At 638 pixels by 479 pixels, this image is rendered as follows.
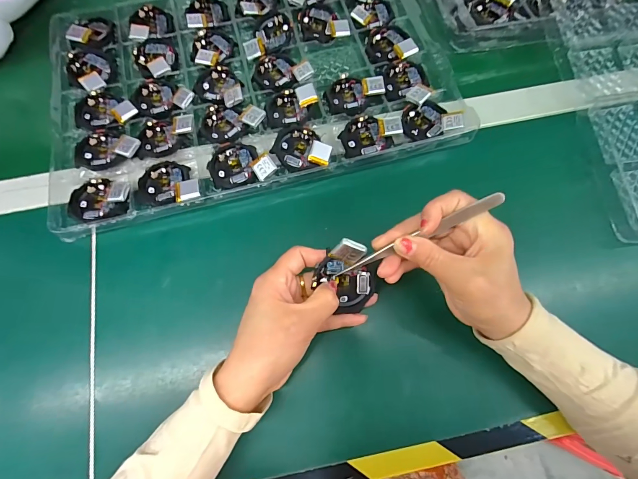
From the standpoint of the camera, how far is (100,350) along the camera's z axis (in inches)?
11.79

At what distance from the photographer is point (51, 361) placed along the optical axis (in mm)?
477

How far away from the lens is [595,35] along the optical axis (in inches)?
14.18

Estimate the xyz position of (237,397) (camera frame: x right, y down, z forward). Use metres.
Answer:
(-0.054, 0.104, 0.218)

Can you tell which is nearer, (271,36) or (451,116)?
(451,116)

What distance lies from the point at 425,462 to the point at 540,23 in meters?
0.470

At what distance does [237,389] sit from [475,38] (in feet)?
1.447

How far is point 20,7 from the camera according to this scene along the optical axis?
0.414 m

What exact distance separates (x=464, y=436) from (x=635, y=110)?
0.370 meters

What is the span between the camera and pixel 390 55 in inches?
15.51

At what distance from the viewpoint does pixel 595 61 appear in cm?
35.7

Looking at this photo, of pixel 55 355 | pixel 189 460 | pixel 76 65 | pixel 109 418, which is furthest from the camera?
pixel 55 355

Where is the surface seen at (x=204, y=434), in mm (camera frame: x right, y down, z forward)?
(-76, 129, 218)

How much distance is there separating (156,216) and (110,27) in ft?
0.892

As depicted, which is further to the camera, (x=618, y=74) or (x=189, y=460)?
(x=618, y=74)

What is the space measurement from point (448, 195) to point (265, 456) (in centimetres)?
25.5

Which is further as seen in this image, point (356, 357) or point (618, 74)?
point (618, 74)

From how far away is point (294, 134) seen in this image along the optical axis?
34.4cm

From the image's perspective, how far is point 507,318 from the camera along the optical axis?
22.7 centimetres

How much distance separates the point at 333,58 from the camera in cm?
40.4

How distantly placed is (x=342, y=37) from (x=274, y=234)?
0.855 ft

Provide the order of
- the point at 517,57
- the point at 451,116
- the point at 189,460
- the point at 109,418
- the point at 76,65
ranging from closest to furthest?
1. the point at 189,460
2. the point at 109,418
3. the point at 451,116
4. the point at 76,65
5. the point at 517,57

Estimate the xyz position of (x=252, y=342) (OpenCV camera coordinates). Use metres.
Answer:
(-0.045, 0.071, 0.227)
